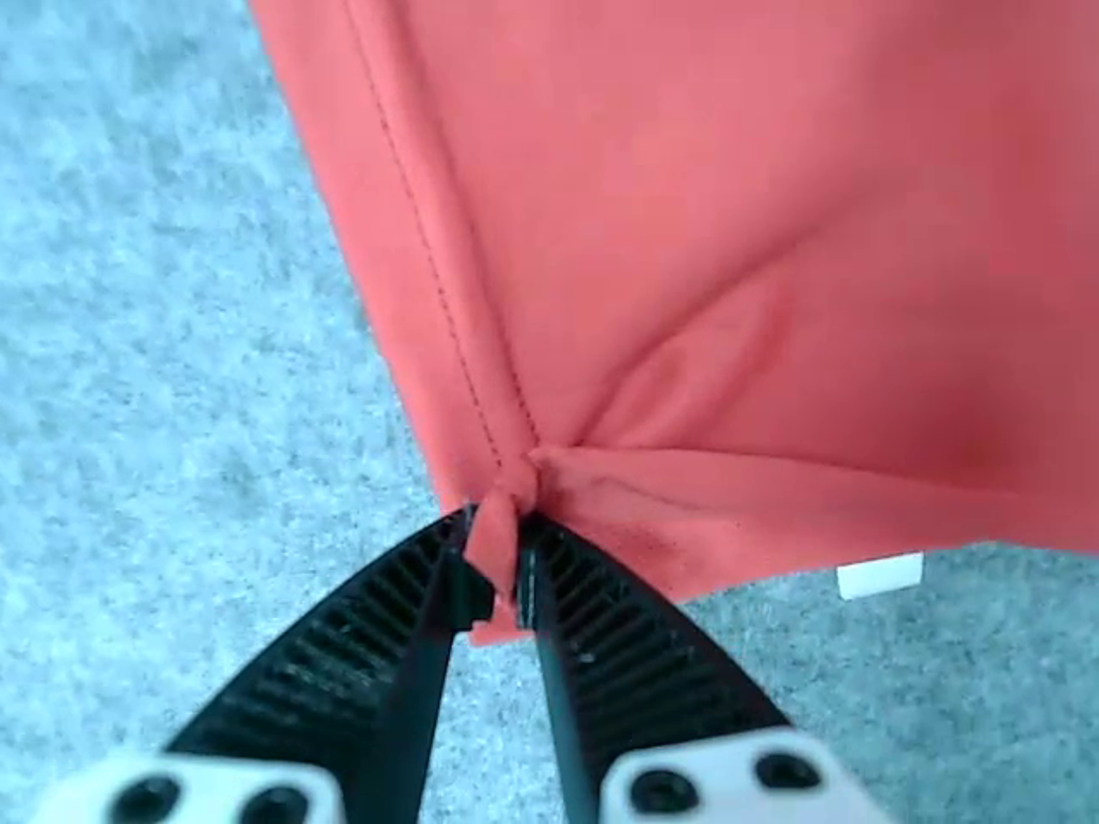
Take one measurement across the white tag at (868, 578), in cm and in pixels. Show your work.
Real size ≈ 1.6 cm
Edge pixels: (839, 584), (923, 568)
Apparent size = √((923 - 839)² + (584 - 568)²) = 86 px
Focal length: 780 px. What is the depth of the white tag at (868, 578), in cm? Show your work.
Distance from the camera = focal length · real size / apparent size = 780 · 1.6 / 86 = 14.5 cm
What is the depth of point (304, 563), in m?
0.150
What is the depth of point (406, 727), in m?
0.088
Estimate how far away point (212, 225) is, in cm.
12.8
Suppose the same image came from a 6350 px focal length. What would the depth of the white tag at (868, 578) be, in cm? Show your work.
Distance from the camera = focal length · real size / apparent size = 6350 · 1.6 / 86 = 118.1 cm
